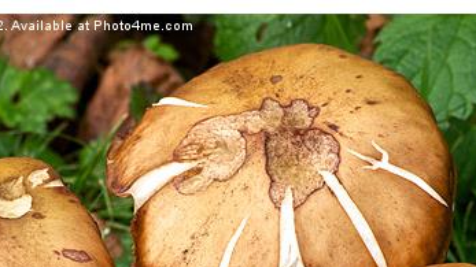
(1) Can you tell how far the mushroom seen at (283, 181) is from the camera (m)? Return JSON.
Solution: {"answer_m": 0.402}
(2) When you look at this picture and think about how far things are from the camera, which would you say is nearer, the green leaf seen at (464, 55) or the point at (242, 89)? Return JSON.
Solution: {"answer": "point at (242, 89)"}
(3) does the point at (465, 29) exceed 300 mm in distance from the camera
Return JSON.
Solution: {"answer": true}
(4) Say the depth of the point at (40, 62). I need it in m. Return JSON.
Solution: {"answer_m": 0.646}
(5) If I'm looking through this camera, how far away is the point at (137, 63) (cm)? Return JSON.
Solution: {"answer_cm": 65.4}
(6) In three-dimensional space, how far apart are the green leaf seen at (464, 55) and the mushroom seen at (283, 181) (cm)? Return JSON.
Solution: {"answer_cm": 13.2}
